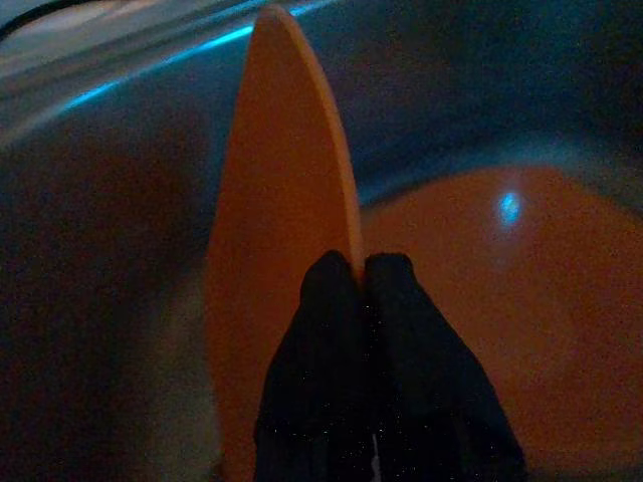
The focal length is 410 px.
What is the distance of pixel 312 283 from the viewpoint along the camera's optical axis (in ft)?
0.268

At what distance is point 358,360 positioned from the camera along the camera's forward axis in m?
0.064

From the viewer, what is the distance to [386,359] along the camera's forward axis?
0.065m

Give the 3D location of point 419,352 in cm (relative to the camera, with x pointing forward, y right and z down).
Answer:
(6.4, 1.5, 1.7)

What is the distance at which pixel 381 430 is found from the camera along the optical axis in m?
0.065

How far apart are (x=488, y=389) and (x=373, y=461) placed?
21 mm

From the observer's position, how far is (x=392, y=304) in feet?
0.237

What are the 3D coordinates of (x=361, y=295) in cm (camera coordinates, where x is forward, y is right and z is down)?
(8.2, 0.8, 1.0)

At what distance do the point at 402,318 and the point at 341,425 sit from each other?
0.020 meters

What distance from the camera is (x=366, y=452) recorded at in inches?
2.39

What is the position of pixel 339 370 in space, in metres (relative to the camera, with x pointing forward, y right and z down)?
(0.064, 0.003, 0.020)

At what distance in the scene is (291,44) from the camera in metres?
0.118

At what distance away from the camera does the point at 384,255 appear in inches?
3.41

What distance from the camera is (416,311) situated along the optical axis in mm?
71

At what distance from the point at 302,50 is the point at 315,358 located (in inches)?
3.40
